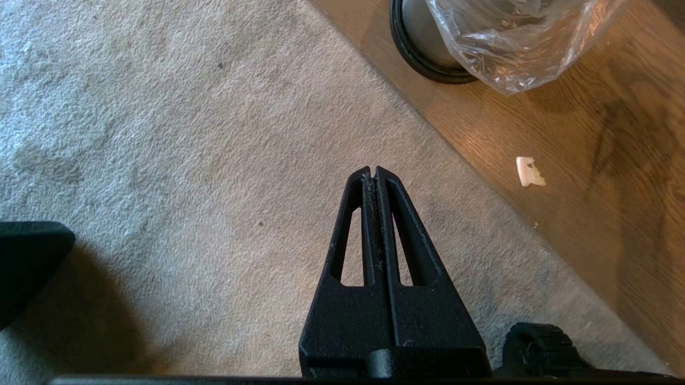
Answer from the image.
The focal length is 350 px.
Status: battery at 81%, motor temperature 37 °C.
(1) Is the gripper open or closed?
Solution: Closed
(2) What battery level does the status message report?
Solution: 81%
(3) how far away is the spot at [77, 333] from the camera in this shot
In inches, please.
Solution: About 25.2 in.
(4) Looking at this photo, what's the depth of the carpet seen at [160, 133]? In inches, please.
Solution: About 24.1 in.
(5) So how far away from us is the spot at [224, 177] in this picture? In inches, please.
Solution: About 24.3 in.
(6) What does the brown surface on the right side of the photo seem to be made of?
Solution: Wood or wood laminate
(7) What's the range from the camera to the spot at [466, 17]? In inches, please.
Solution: About 14.9 in.
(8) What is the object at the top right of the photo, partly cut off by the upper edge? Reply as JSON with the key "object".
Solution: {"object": "trash can with a clear plastic liner"}
